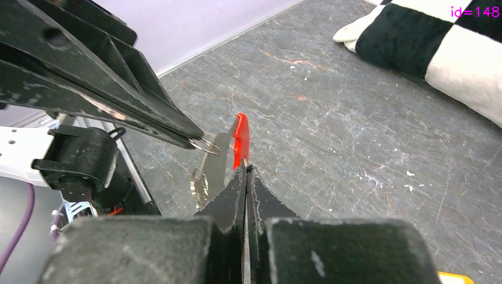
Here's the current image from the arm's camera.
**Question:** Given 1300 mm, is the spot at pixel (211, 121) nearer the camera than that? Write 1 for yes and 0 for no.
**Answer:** 1

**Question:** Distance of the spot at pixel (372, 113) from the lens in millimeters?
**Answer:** 471 mm

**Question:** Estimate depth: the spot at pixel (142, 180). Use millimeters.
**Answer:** 445 mm

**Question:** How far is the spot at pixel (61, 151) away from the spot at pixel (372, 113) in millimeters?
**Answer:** 489 mm

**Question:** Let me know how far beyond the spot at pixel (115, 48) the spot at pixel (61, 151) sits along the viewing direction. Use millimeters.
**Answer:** 167 mm

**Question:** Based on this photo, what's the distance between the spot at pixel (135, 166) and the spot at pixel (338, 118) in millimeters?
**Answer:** 381 mm

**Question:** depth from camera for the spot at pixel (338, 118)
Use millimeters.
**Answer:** 472 mm

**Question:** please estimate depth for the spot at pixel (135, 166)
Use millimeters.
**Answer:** 463 mm

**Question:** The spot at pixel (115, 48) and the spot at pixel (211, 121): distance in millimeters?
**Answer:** 356 mm

